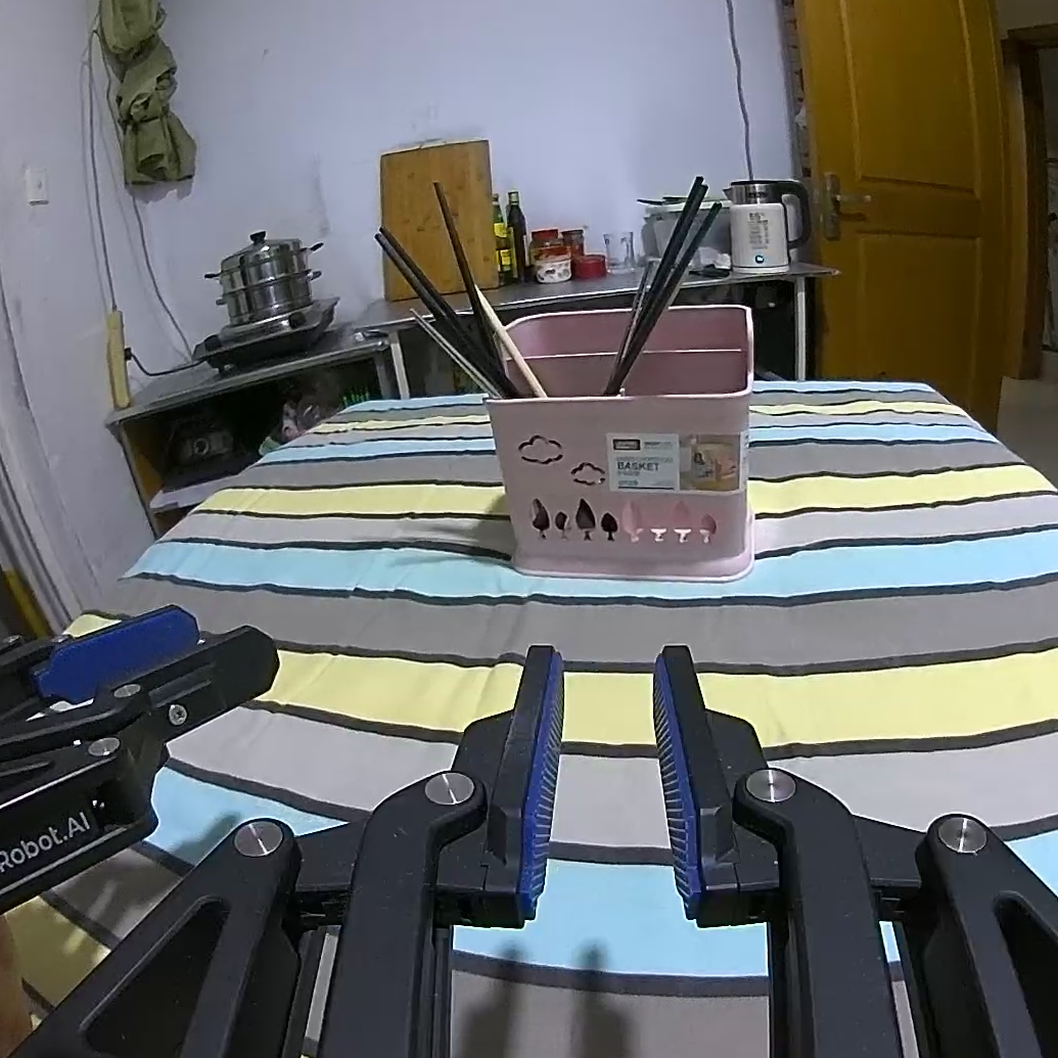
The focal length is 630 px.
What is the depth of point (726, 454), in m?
0.320
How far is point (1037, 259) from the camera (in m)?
2.589
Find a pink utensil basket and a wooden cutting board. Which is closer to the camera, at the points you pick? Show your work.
Pink utensil basket: at (633, 485), depth: about 34.0 cm
Wooden cutting board: at (462, 167), depth: about 151.0 cm
Comparison: 34.0 < 151.0
Closer to the camera: pink utensil basket
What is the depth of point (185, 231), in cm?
139.7
